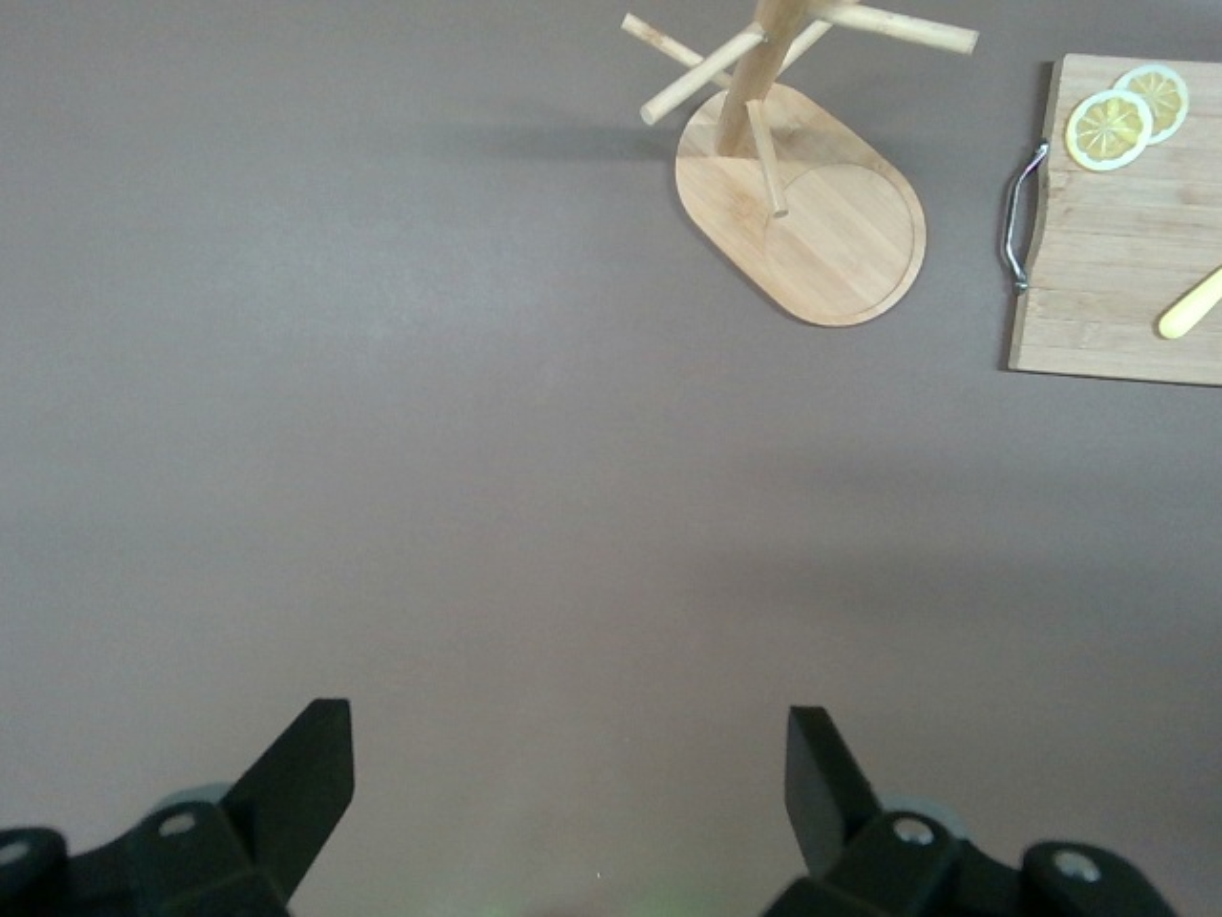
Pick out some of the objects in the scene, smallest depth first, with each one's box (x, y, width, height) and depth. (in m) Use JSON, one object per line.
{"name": "yellow lemon slice", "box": [1115, 63, 75, 82], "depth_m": 0.557}
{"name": "yellow lemon slice", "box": [1065, 88, 88, 84], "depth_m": 0.561}
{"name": "wooden cutting board", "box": [1010, 55, 212, 331], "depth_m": 0.577}
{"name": "wooden mug rack", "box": [622, 0, 356, 327], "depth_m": 0.581}

